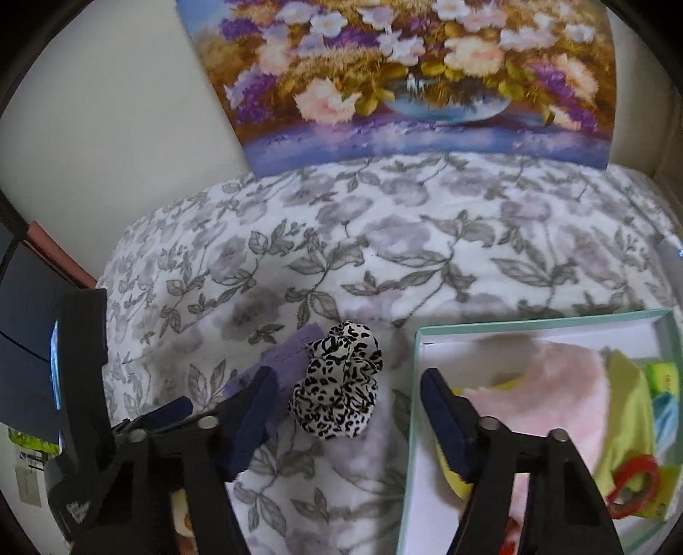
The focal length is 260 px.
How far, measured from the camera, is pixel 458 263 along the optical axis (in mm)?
219

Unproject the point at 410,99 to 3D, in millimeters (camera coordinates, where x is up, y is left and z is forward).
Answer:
(253, -81, 250)

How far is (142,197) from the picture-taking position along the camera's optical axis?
0.475 meters

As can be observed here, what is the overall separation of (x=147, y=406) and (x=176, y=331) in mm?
106

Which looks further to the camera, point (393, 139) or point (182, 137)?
point (182, 137)

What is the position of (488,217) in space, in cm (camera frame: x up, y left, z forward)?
(8.7, -14.9, 23.5)

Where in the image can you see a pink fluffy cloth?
[554,384]

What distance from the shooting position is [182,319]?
0.927 feet

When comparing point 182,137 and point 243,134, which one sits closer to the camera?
point 243,134

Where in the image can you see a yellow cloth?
(627, 410)

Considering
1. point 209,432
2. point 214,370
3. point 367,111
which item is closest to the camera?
point 209,432

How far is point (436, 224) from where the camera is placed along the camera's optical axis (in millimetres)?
235

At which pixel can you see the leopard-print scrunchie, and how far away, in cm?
(337, 380), 16.1 cm

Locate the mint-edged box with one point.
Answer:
(416,384)

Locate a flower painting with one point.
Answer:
(404,77)

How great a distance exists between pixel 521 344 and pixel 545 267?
86 mm

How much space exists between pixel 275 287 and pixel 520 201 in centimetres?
28.6

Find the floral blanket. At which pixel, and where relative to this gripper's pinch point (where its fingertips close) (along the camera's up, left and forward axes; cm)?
(383,256), offset (7.8, -3.5, 11.3)

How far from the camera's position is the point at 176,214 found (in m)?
0.430

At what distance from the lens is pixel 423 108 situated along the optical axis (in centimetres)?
25.7

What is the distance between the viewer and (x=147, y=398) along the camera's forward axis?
0.241 metres

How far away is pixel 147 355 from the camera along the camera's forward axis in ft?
0.853

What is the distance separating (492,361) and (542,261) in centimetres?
11.7
